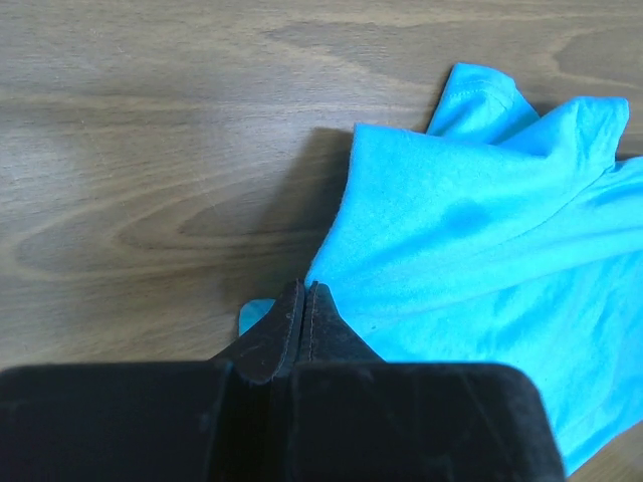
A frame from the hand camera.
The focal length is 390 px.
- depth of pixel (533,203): 0.208 m.
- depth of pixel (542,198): 0.210 m.
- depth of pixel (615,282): 0.310 m.
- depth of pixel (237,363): 0.075 m.
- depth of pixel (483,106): 0.208 m.
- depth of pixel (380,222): 0.165 m.
